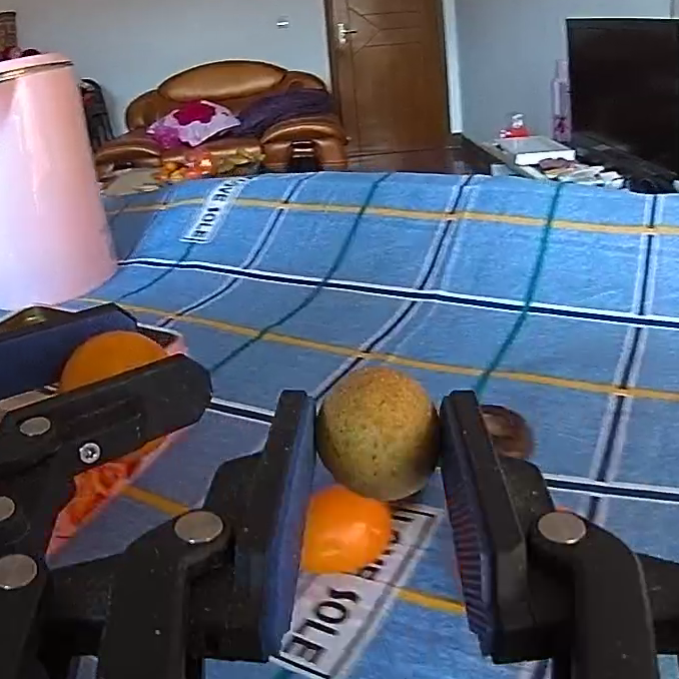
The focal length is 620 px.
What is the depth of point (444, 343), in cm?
38.2
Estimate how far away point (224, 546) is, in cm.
7.5
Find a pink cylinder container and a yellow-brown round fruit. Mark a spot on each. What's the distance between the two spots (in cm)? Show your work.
Pink cylinder container: pixel (39, 226), depth ≈ 47.6 cm
Yellow-brown round fruit: pixel (378, 421), depth ≈ 11.1 cm
Offset in the image plane ≈ 29.2 cm
Depth offset = 47.6 - 11.1 = 36.5 cm
Straight-line distance = sqrt(offset in the image plane^2 + depth offset^2) = sqrt(29.2^2 + 36.5^2) = 46.7 cm
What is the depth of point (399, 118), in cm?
460.7
